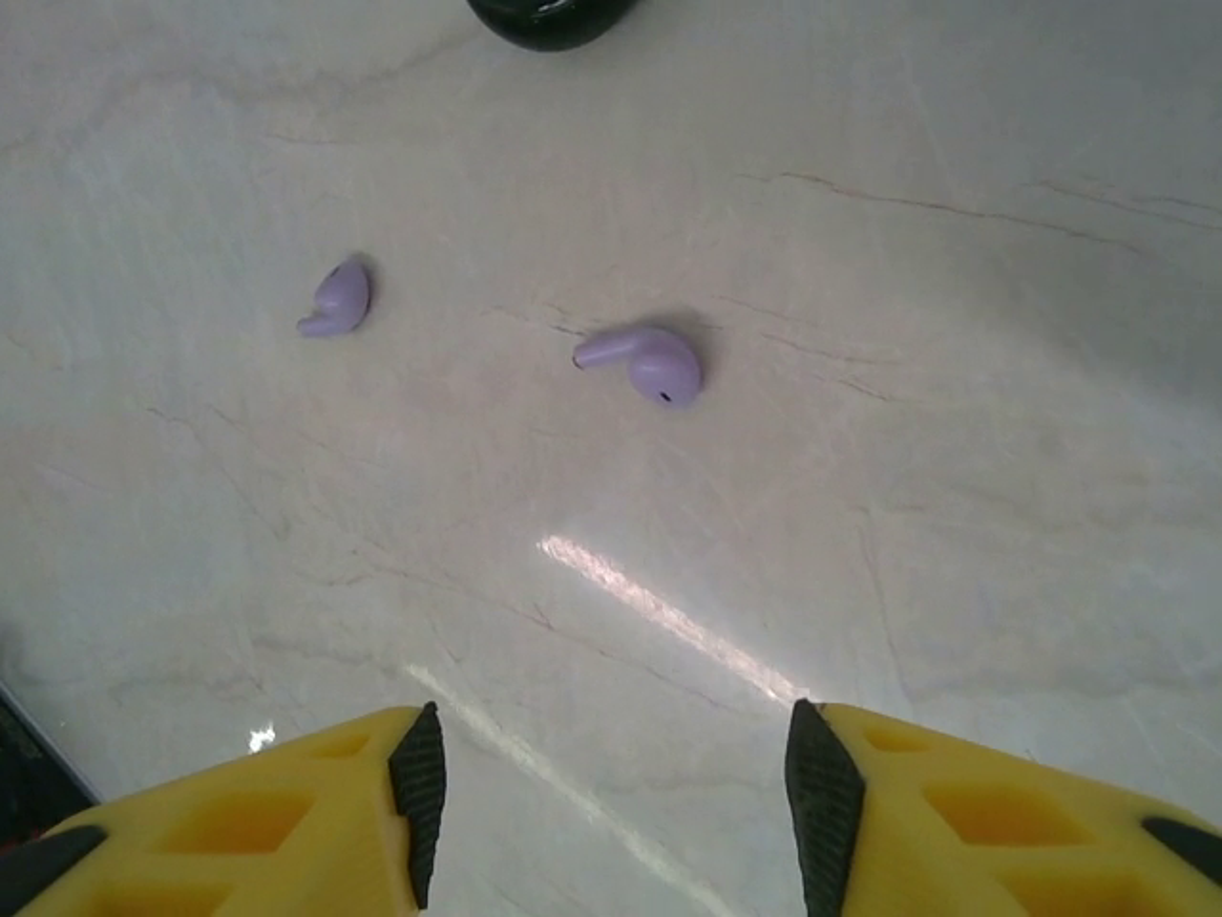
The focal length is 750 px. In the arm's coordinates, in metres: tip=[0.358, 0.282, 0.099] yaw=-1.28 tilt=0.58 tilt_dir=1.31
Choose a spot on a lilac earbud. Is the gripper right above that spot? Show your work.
Lilac earbud: pixel (663, 367)
Spot straight below the gripper: (798, 562)
Offset right in the image ≈ -0.028 m
Offset up in the image ≈ 0.043 m
Image right, in the arm's axes = (cos(yaw), sin(yaw)) = (cos(-1.28), sin(-1.28)) = (0.287, -0.958)
Image up, in the arm's axes = (-sin(yaw), cos(yaw)) = (0.958, 0.287)
Move = offset right × image right + offset up × image up = -0.028 × (0.287, -0.958) + 0.043 × (0.958, 0.287) = (0.033, 0.039) m
New position = tip + move = (0.358, 0.282) + (0.033, 0.039) = (0.391, 0.321) m
Length of the move = √(0.033² + 0.039²) = 0.051 m
Lined up (within 0.02 m)? 0.051 ≥ 0.02, so no
